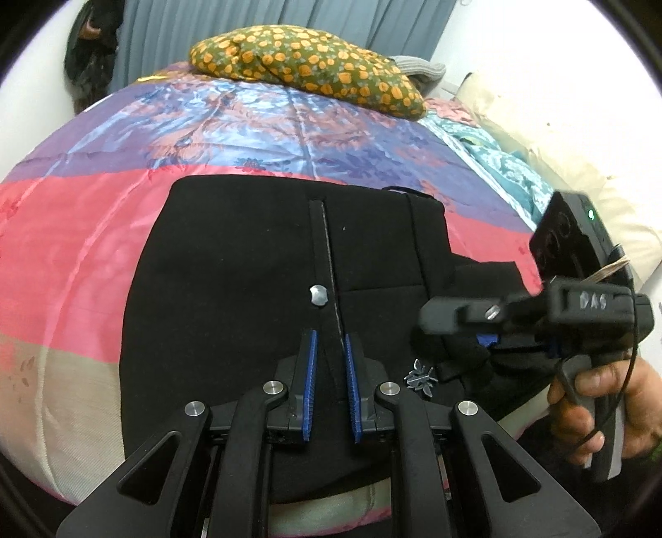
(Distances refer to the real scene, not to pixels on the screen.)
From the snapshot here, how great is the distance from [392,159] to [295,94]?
47.2cm

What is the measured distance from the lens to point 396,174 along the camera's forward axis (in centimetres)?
42.7

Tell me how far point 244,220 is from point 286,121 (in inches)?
15.76

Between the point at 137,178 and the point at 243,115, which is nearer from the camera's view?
the point at 137,178

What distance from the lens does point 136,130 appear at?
0.972 feet

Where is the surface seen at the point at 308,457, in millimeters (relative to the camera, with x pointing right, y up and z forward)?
(-9, -83, 94)

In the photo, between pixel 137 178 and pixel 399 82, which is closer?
pixel 137 178

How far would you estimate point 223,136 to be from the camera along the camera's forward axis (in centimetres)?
33.9

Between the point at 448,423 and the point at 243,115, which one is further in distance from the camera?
the point at 243,115

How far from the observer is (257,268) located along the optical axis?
0.498ft

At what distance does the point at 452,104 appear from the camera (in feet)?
3.909

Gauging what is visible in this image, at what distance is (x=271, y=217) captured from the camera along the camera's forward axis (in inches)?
6.93

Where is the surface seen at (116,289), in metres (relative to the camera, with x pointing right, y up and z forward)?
(-0.153, -0.011, 0.137)

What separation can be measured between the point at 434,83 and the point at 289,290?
8.393 feet

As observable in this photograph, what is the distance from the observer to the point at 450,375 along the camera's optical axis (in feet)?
0.467

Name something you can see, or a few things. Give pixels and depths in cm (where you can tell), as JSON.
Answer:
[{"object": "small metal charm", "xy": [420, 377], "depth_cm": 14.0}, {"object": "floral cushion", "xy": [306, 62], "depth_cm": 66.4}, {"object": "black pants", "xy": [232, 265], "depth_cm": 14.9}, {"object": "silver button", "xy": [318, 295], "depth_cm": 15.1}, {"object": "satin bedspread", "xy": [83, 257]}]

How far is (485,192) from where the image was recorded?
601 mm

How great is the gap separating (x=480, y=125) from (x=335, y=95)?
0.969 m
